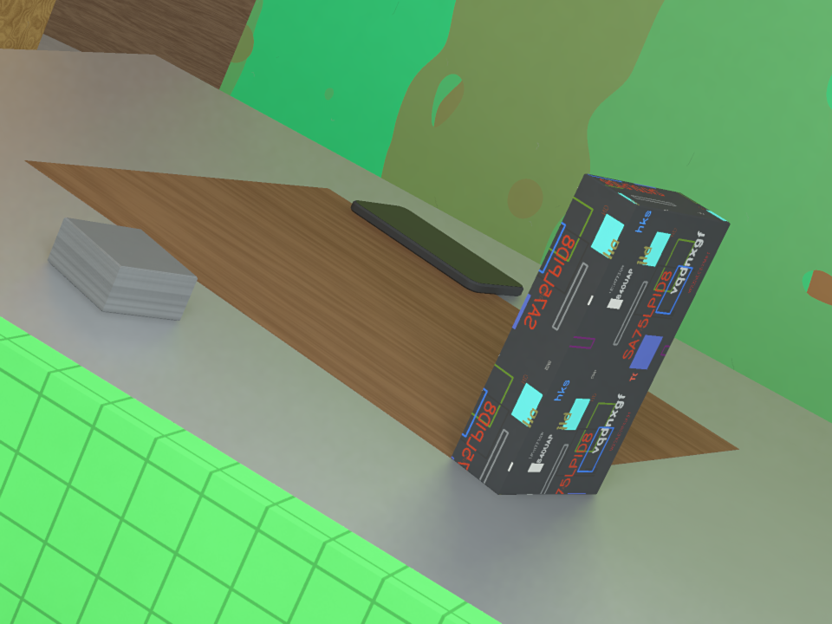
### Work out how far the block @ (121, 269) is from the camera's viewpoint. Tell me briefly.
Around 116 cm.

### Range to the box @ (589, 338)? Tell me briefly.
Estimated at 114 cm.

### Which of the phone @ (438, 249) and the point at (151, 57) is at the front, depth-wise? Tell me briefly.
Should be the phone @ (438, 249).

### How much distance separates the camera from the point at (40, 108)? Tell me briefly.
Close to 152 cm.

### Can you estimate how far the box @ (589, 338) is from the phone @ (438, 249)? Tell me briefly.
It's about 47 cm.

### What's the camera's distance to the point at (513, 18)? Tell me briefly.
The depth is 191 cm.

